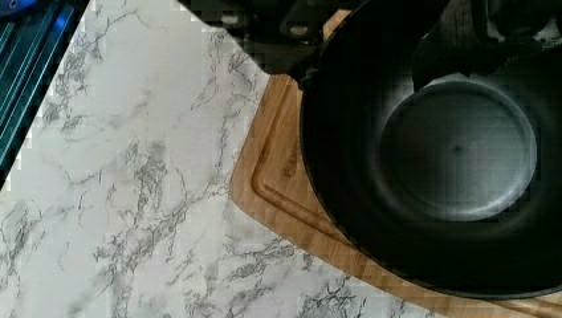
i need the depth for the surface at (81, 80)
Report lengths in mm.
about 379 millimetres
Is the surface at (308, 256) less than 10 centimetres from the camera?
nope
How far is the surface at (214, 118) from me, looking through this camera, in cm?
about 33.0 centimetres
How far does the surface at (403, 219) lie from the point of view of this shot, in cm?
about 25.0 centimetres
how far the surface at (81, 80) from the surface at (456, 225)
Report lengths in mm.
about 339 millimetres
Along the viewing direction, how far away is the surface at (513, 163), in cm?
about 24.8 centimetres
